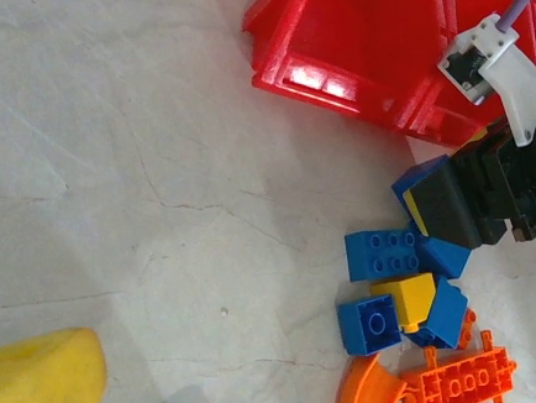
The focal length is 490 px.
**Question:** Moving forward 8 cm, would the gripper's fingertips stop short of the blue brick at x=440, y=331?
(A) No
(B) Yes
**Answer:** B

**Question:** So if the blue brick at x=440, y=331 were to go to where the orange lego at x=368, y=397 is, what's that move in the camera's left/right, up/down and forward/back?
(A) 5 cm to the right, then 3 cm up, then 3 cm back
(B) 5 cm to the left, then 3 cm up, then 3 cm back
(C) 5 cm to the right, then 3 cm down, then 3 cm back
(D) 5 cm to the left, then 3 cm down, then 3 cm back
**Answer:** D

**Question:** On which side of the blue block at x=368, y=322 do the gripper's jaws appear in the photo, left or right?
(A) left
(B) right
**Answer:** A

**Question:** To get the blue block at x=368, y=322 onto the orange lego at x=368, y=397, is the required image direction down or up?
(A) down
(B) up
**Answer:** A

